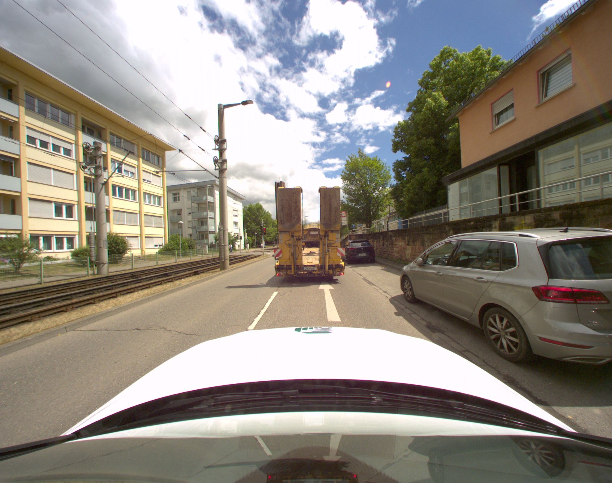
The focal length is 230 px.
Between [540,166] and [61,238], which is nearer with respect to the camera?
[540,166]

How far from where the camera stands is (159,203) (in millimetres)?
29767

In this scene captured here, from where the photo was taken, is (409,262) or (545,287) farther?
(409,262)

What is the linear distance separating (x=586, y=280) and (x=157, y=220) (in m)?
35.0

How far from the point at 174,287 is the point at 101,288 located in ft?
13.2

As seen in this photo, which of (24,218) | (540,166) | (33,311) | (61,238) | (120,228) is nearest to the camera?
(33,311)

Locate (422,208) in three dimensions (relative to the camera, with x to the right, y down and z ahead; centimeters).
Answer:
(802, -225, 1643)

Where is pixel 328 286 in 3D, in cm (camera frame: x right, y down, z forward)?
(63, 155, 783)

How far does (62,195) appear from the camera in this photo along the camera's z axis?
19.0 m

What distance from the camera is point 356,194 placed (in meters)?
24.6

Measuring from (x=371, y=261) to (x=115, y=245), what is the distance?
779 inches

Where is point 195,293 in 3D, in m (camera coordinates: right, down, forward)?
(-3.41, 1.58, 6.82)

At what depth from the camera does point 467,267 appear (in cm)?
343

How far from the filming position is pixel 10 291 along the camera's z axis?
9181mm

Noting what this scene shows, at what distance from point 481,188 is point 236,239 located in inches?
1630

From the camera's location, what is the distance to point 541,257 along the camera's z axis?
99.0 inches

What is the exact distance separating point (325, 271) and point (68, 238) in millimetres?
24202

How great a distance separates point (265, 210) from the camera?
2608 inches

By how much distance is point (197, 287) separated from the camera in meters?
7.84

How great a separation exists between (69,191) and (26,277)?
1078 cm

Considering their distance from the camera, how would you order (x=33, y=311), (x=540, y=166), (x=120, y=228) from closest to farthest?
(x=33, y=311) < (x=540, y=166) < (x=120, y=228)

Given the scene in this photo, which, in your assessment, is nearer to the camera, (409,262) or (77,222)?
(409,262)

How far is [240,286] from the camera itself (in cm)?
778
